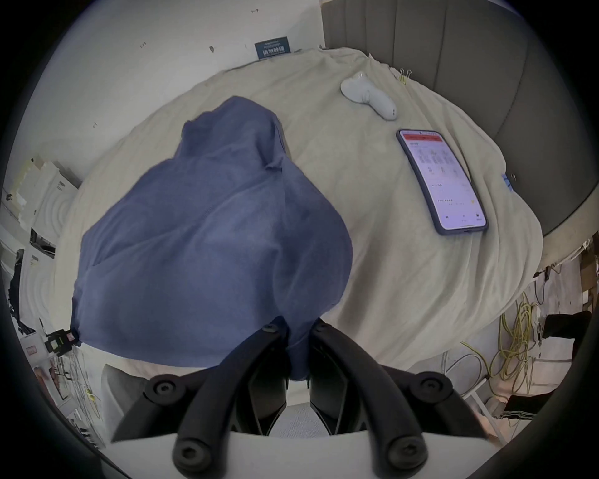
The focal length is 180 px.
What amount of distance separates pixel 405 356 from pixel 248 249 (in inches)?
7.13

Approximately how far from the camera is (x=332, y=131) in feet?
0.69

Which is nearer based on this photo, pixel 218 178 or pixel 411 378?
pixel 411 378

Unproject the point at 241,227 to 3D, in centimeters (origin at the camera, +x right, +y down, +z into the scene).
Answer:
(-6.0, -1.3, 17.6)

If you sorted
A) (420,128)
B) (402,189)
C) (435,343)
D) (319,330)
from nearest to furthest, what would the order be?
(319,330) < (435,343) < (402,189) < (420,128)

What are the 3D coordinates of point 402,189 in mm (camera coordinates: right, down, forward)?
(112, -55, 167)

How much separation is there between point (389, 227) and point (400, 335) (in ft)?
0.33

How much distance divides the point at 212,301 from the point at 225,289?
0.02 meters

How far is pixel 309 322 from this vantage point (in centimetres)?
9.3

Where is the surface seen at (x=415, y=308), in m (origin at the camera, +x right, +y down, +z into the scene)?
(0.101, 0.060, 0.127)

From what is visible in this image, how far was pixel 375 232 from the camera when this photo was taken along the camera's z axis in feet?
0.51

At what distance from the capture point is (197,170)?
0.23 m

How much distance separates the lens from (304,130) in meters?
0.22

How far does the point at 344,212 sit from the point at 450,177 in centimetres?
14.7

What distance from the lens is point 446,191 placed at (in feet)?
0.50

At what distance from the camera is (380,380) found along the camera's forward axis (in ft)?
0.15

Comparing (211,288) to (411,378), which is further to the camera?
(211,288)

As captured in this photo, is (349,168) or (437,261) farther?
(349,168)

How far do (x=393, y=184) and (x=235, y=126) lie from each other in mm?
243

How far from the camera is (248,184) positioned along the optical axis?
0.20 meters

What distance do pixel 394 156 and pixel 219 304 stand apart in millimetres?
262

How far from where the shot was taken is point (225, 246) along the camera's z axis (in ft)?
0.57

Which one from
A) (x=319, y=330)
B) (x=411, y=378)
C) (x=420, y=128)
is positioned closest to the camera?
(x=411, y=378)
